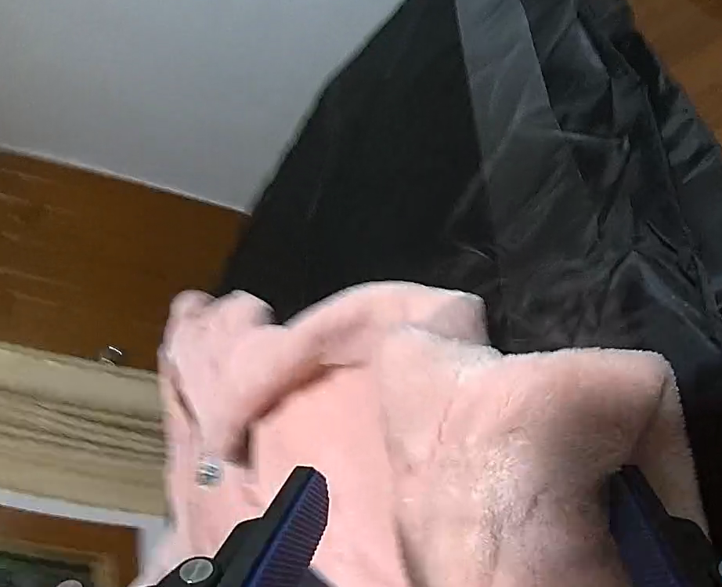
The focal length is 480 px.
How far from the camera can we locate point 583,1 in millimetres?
177

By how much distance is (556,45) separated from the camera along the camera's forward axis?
0.19m

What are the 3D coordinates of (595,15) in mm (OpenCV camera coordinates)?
(94, -125, 168)

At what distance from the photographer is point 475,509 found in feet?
0.36

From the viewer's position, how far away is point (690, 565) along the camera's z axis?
0.191 feet

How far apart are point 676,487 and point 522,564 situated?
0.139 feet

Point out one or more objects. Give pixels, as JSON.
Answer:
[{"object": "black table cover", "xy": [583, 168]}]

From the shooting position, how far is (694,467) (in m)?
0.10

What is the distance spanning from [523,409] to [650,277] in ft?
0.20

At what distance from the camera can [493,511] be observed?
0.347 ft

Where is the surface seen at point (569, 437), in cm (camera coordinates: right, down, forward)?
(4.7, 3.3, 10.0)

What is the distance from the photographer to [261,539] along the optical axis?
0.08 m

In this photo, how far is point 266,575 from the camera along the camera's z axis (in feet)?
0.25
